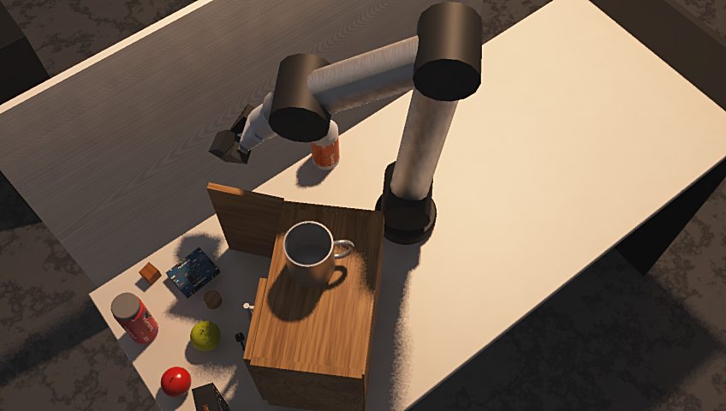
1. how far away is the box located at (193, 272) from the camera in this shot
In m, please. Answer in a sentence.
The depth is 1.64m.
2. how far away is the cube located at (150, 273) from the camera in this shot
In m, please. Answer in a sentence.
The depth is 1.63m.
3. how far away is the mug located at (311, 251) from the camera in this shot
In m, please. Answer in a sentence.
The depth is 1.38m.
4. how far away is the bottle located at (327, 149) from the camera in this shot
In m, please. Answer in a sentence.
The depth is 1.72m.
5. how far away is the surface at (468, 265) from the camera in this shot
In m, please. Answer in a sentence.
The depth is 1.67m.
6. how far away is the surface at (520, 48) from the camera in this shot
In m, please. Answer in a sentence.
The depth is 1.98m.
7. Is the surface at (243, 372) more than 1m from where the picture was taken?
Yes
